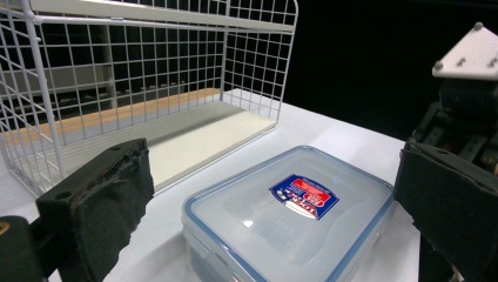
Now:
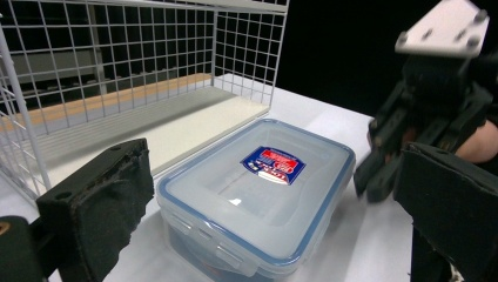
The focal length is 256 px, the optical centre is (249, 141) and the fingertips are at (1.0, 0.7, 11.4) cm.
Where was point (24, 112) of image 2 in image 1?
[51, 122]
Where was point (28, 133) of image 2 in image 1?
[53, 142]
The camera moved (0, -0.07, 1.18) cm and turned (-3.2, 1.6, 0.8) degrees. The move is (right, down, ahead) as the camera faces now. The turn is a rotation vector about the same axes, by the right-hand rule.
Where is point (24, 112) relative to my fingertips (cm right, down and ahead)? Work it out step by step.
Same point in image 1: (51, 122)
Lens distortion: small
Corrected for the turn = (51, 122) rotated by (3.2, -1.6, -0.8) degrees = (38, 110)
Disparity in x = 38 − 24 = 14 px
Pixels from centre = 38 − 249 = -211 px
Depth = (focal length × move right − pixels from centre × move ahead) / disparity = (256 × 0 − (-211) × 1.18) / 14 = (0 − (-248.98)) / 14 = 248.98 / 14 = 17.8 cm
Right of the camera ≈ -15.8 cm
Down from the camera ≈ -2.0 cm
From the fingertips = (right, down, depth) − fingertips = (-15.8, -2.0, 17.8) − (1.0, 0.7, 11.4) = (-16.8, -2.7, 6.4) cm
Between the fingers? no
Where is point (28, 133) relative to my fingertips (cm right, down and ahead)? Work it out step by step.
Same point in image 1: (53, 142)
Lens distortion: small
Corrected for the turn = (53, 142) rotated by (3.2, -1.6, -0.8) degrees = (41, 130)
Disparity in x = 41 − 28 = 13 px
Pixels from centre = 41 − 249 = -208 px
Depth = (focal length × move right − pixels from centre × move ahead) / disparity = (256 × 0 − (-208) × 1.18) / 13 = (0 − (-245.44)) / 13 = 245.44 / 13 = 18.9 cm
Right of the camera ≈ -16.5 cm
Down from the camera ≈ -0.6 cm
From the fingertips = (right, down, depth) − fingertips = (-16.5, -0.6, 18.9) − (1.0, 0.7, 11.4) = (-17.5, -1.3, 7.5) cm
Between the fingers? no
